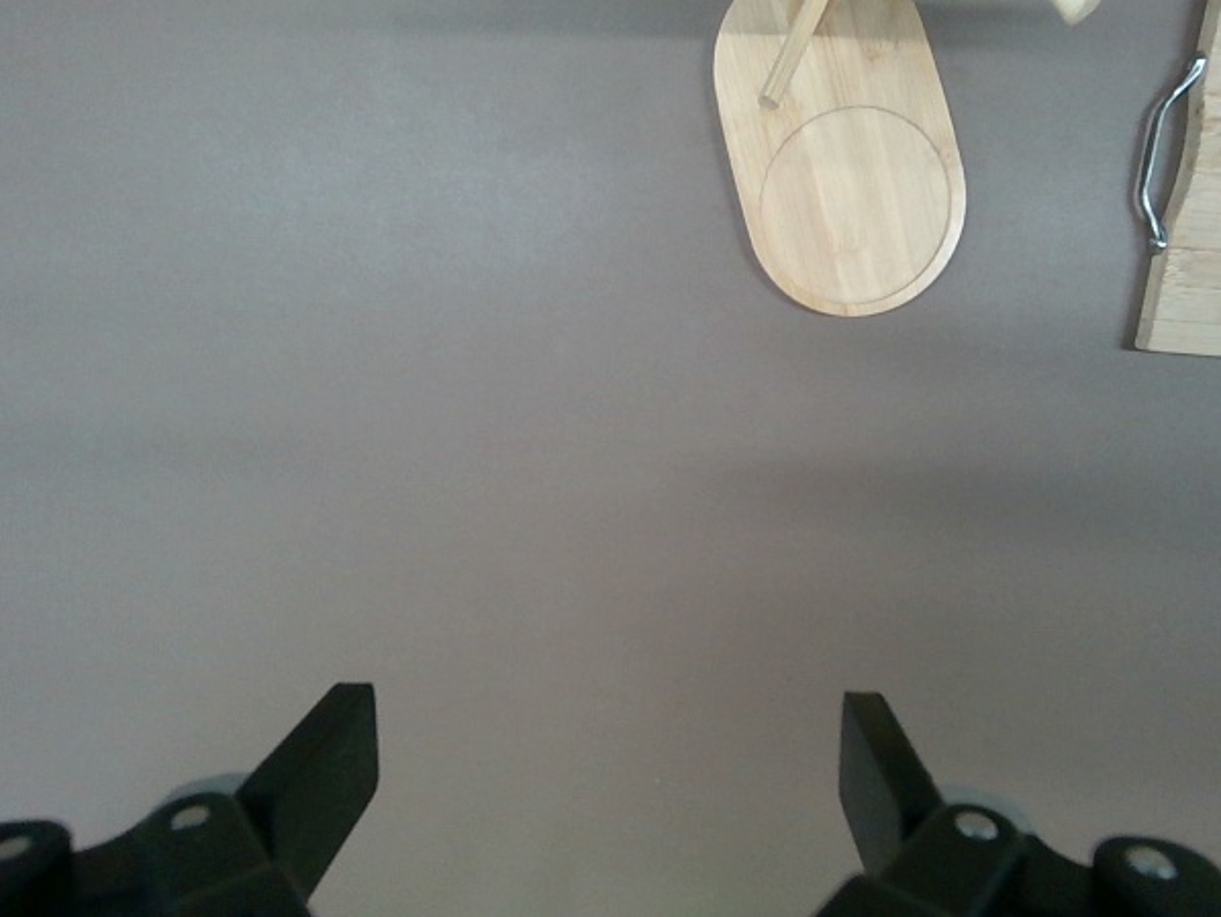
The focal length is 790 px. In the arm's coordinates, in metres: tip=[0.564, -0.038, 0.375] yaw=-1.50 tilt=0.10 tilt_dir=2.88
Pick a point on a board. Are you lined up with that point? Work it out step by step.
Board: at (850, 186)
Where the gripper would land: (663, 424)
Error right in the image ≈ 0.120 m
Error up in the image ≈ 0.151 m
Image right, in the arm's axes = (cos(yaw), sin(yaw)) = (cos(-1.50), sin(-1.50)) = (0.071, -0.997)
Image up, in the arm's axes = (-sin(yaw), cos(yaw)) = (0.997, 0.071)
Move = error right × image right + error up × image up = 0.120 × (0.071, -0.997) + 0.151 × (0.997, 0.071) = (0.159, -0.109) m
New position = tip + move = (0.564, -0.038) + (0.159, -0.109) = (0.723, -0.147) m
Distance to move = √(0.159² + (-0.109)²) = 0.193 m
Lined up (within 0.02 m)? 0.193 ≥ 0.02, so no
